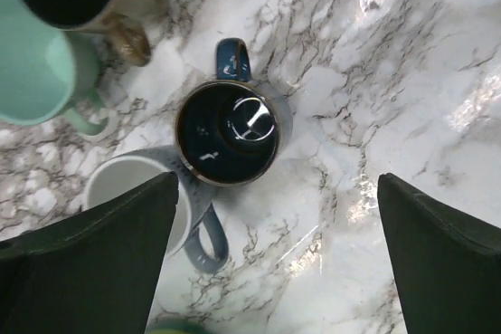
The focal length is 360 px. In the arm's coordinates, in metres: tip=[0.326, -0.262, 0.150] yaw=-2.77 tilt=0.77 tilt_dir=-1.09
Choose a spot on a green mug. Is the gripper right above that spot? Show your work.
Green mug: pixel (49, 69)
Where the gripper would land: (302, 141)
Offset right in the picture ≈ -0.209 m
Offset up in the picture ≈ 0.060 m
Picture right, in the arm's axes = (cos(yaw), sin(yaw)) = (cos(-2.77), sin(-2.77)) = (-0.932, -0.363)
Picture up, in the arm's axes = (-sin(yaw), cos(yaw)) = (0.363, -0.932)
Move = offset right × picture right + offset up × picture up = -0.209 × (-0.932, -0.363) + 0.060 × (0.363, -0.932) = (0.217, 0.020) m
Goal = tip + move = (0.326, -0.262) + (0.217, 0.020) = (0.543, -0.242) m
Distance to move = √(0.217² + 0.020²) = 0.218 m
Lined up (within 0.02 m)? 0.218 ≥ 0.02, so no
